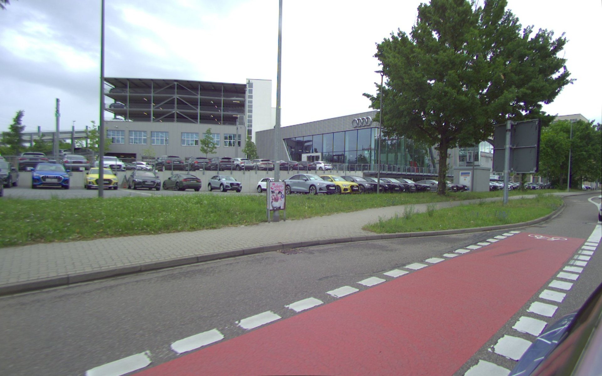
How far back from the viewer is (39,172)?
1865cm

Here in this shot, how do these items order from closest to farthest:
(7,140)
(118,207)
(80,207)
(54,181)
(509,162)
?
(80,207)
(118,207)
(509,162)
(54,181)
(7,140)

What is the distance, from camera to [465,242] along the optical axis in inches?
317

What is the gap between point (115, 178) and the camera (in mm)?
21255

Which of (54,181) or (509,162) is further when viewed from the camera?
(54,181)

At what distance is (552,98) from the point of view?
20971mm

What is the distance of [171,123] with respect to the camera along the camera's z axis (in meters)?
73.3

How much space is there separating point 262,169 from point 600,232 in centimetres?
2867

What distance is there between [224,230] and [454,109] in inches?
617

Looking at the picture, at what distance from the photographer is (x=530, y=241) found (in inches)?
322

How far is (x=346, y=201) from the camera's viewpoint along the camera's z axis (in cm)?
1584

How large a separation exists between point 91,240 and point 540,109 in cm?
2626

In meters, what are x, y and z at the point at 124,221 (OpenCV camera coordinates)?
(-4.27, 0.88, 7.73)

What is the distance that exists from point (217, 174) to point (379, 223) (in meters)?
21.6

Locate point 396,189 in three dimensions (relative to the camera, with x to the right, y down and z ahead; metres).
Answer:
(7.91, 0.36, 24.66)

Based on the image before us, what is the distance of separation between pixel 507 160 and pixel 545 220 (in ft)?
18.0

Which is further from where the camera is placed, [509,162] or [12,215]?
[509,162]

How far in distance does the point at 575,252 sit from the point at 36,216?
12189 millimetres

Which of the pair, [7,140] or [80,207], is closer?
[80,207]

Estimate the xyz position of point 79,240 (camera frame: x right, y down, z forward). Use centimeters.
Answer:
(-464, 114, 664)

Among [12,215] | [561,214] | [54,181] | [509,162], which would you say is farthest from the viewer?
[54,181]

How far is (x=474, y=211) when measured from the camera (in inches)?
549

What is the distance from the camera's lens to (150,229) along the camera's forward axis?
774cm
